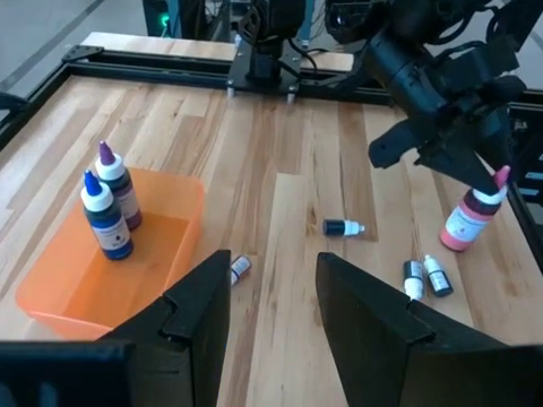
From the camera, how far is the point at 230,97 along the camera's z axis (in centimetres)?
66.2

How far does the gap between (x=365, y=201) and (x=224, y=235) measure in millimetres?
198

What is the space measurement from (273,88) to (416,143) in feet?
1.176

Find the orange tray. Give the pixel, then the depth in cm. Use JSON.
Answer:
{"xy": [154, 243], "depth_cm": 43.0}

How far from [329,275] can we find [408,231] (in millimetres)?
412

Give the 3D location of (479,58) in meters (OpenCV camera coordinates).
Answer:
(0.184, -0.129, 0.337)

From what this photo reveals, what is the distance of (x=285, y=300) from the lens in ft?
1.293

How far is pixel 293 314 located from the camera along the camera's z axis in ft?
1.255

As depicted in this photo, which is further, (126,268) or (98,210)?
(126,268)

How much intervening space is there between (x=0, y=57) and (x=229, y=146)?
2.779 metres

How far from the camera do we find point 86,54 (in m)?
0.690

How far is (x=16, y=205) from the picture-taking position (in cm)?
45.3

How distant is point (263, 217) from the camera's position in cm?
47.0

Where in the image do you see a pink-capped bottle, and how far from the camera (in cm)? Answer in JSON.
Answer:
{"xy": [467, 221], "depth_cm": 41.7}

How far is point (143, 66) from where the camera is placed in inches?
27.50

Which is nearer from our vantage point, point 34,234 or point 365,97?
point 34,234

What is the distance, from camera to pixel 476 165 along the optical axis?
374 mm

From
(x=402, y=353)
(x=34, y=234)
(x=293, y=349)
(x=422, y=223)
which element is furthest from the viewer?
(x=422, y=223)

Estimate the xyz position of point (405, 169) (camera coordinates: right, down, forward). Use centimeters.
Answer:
(19.8, -5.1, 55.9)
